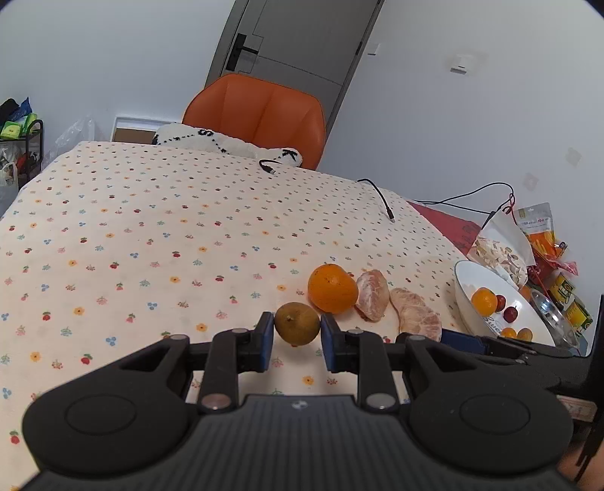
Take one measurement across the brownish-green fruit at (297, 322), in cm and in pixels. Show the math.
True size ≈ 2.5 cm
Opposite edges: (297, 302), (297, 346)
Apparent size = 346 - 302 = 44 px
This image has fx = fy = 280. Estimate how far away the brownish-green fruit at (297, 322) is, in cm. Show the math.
Distance = focal length * true size / apparent size = 280 * 2.5 / 44 = 15.9 cm
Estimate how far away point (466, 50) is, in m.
0.85
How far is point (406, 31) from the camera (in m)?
1.15
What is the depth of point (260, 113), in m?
0.88
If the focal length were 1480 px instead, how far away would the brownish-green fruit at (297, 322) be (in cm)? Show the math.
Distance = focal length * true size / apparent size = 1480 * 2.5 / 44 = 84.1 cm
